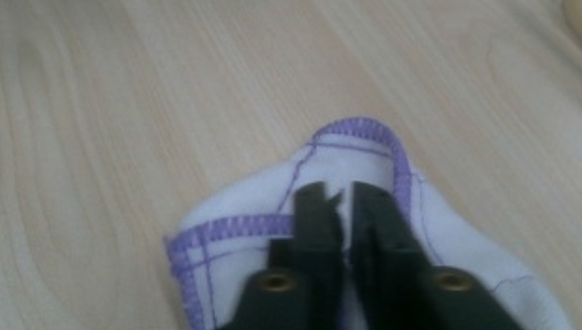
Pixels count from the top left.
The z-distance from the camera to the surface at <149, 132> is 6.0 inches.
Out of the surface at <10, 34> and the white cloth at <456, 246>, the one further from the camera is the surface at <10, 34>.
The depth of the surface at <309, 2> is 7.6 inches.
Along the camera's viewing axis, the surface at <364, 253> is 3.4 inches out.
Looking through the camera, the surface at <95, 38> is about 6.8 inches away.
